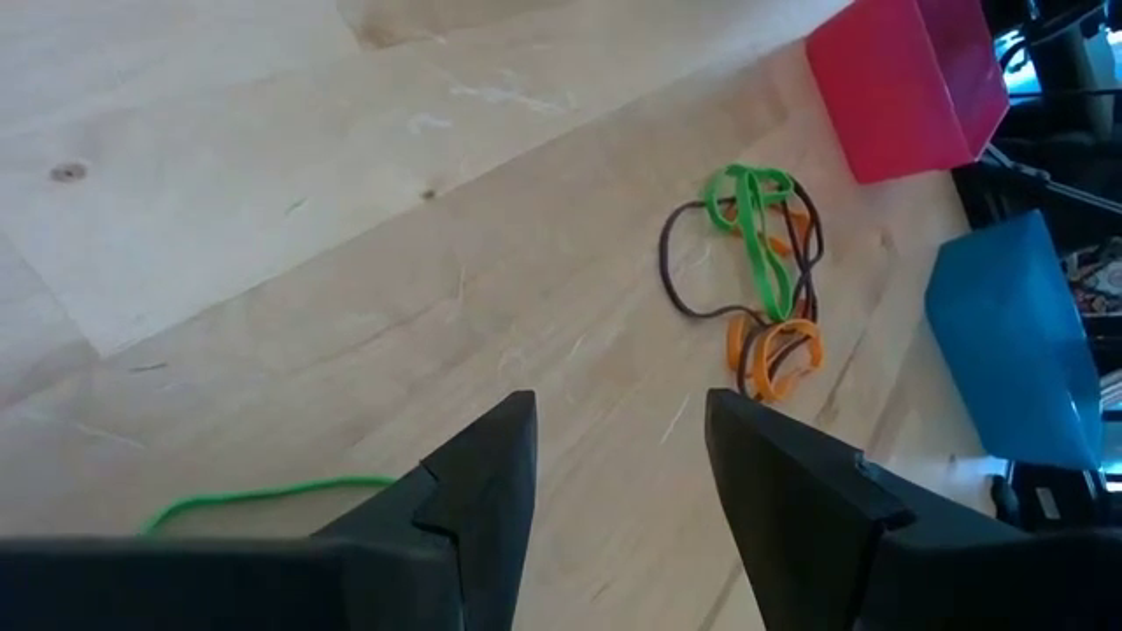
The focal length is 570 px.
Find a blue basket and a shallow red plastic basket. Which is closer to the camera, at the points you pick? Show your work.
Blue basket: at (1003, 314), depth ≈ 39.9 cm
Shallow red plastic basket: at (905, 69), depth ≈ 34.1 cm
Depths: 34.1 < 39.9
Closer to the camera: shallow red plastic basket
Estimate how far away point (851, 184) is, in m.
0.385
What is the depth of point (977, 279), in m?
0.423
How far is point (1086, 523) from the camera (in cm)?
64.4
